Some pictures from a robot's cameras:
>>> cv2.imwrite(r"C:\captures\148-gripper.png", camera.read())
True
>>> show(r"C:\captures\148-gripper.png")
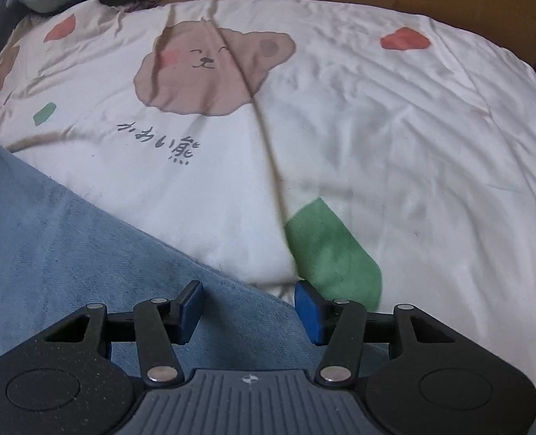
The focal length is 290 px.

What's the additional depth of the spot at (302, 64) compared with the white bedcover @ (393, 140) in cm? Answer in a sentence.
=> I'd say 5.6 cm.
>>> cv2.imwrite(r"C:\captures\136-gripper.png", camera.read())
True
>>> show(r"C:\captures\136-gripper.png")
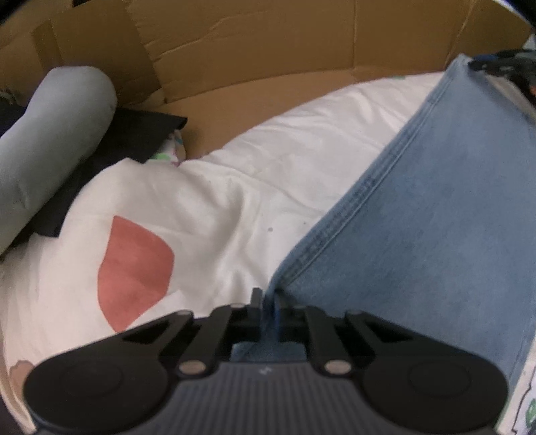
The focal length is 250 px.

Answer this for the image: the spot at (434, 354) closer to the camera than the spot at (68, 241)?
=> Yes.
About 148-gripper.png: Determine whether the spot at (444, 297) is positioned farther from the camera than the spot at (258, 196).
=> No.
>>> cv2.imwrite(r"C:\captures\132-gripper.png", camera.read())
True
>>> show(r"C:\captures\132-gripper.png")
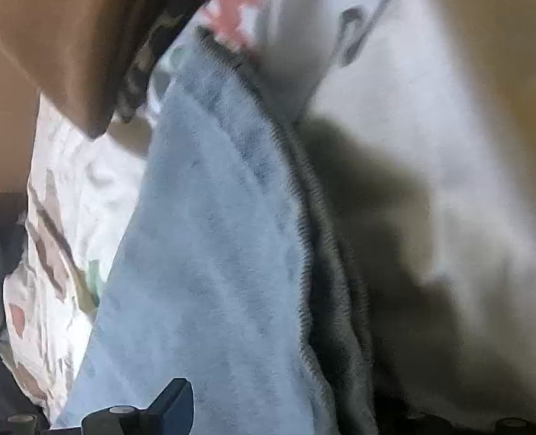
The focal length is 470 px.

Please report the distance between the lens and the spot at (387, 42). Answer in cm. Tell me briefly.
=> Around 10.2 cm.
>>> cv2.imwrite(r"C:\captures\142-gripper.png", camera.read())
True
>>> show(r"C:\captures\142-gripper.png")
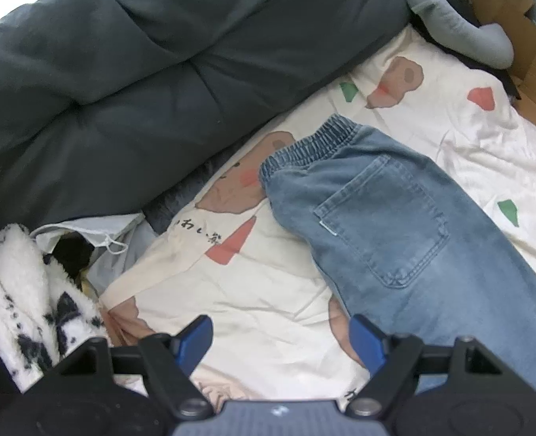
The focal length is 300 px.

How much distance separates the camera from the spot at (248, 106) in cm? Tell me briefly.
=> Approximately 45.1 cm.
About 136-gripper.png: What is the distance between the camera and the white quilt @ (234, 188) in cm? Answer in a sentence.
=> I'd estimate 19.4 cm.
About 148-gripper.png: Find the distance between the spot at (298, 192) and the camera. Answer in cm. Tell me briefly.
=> Close to 19.6 cm.
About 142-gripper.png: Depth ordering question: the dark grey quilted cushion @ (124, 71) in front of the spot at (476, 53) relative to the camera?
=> Yes.
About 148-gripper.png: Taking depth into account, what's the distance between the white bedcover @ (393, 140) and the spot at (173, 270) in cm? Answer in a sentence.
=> That's roughly 18.1 cm.
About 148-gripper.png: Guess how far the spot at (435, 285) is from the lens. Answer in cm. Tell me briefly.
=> Around 15.4 cm.
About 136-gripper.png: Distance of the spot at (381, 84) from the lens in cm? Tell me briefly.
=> Roughly 25.5 cm.
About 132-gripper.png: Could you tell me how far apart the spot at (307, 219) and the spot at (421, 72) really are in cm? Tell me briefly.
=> Approximately 4.3 cm.
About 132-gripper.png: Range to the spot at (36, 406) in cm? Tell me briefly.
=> Roughly 89.0 cm.
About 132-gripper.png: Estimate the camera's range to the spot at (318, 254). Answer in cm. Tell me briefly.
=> 10.6 cm or so.
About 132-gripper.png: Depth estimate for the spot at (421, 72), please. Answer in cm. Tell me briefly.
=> Maybe 9.6 cm.
